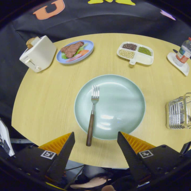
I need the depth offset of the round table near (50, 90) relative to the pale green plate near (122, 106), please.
8.2 cm
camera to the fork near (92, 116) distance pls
22.5 cm
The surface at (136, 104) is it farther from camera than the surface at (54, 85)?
nope
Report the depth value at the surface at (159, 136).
18.5 cm
